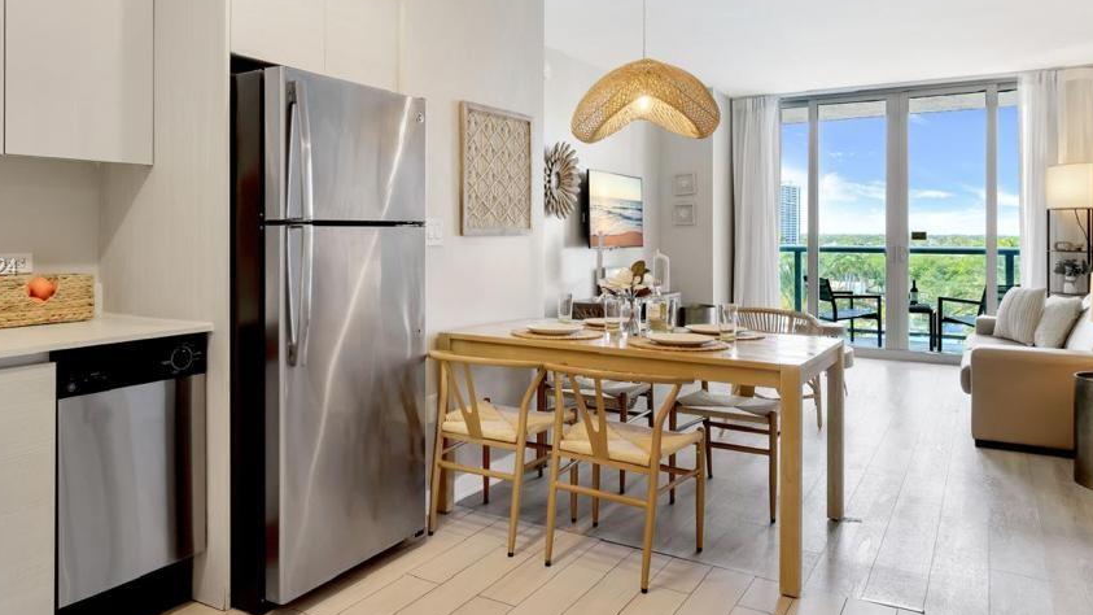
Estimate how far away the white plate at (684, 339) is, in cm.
303.9
